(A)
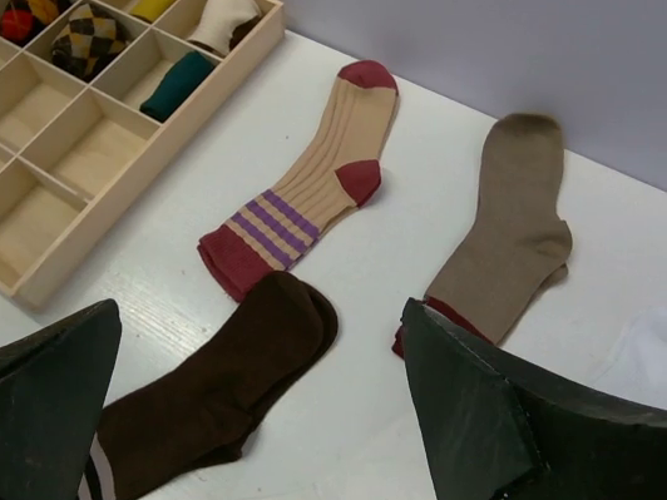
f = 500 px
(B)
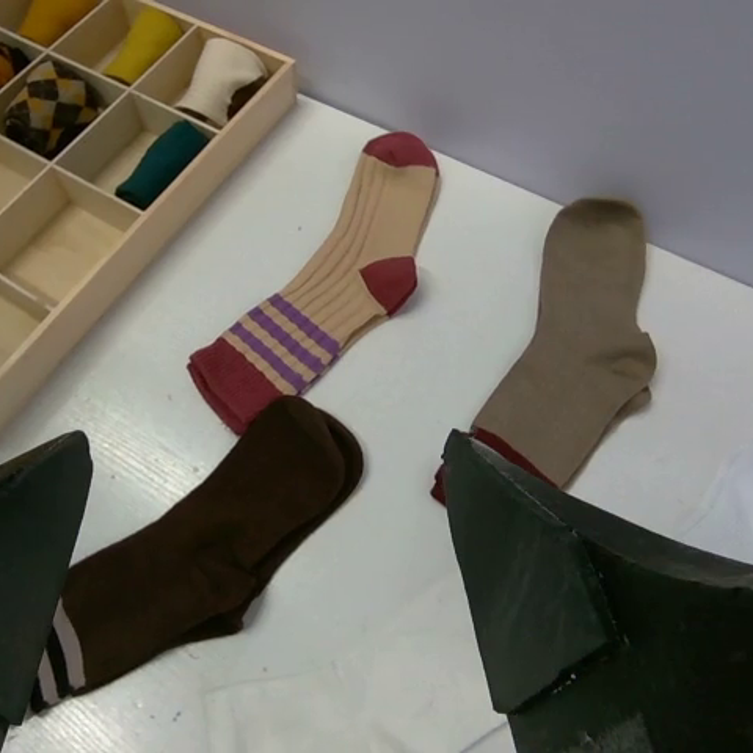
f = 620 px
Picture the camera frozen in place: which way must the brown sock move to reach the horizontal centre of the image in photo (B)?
Right
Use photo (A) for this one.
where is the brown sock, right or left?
Left
